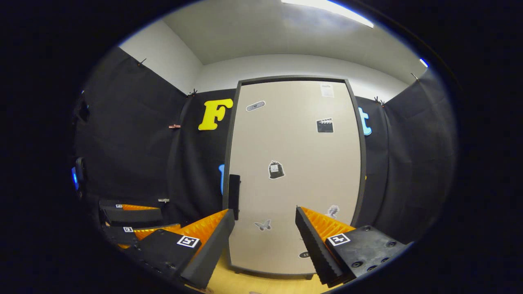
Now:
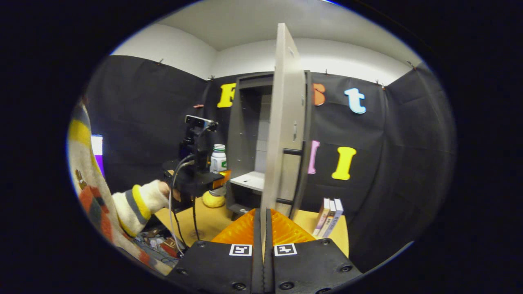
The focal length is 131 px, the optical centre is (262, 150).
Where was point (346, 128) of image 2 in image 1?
hidden
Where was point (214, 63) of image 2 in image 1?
[198, 77]
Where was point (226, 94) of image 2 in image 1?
[210, 113]
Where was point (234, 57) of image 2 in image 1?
[221, 71]
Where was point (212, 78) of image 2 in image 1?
[194, 93]
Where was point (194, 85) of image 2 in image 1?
[172, 99]
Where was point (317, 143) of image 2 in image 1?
hidden
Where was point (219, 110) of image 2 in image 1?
[200, 133]
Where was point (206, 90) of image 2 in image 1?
[185, 107]
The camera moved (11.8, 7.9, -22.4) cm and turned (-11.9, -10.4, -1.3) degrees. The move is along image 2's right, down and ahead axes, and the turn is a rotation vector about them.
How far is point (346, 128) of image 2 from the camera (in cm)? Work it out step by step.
In image 1: hidden, so can't triangulate
Depth by eye ≈ 83.4 cm
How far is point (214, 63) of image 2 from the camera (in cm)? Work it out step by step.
In image 1: (198, 77)
Lens distortion: too large to triangulate
Depth by eye ≈ 133.5 cm
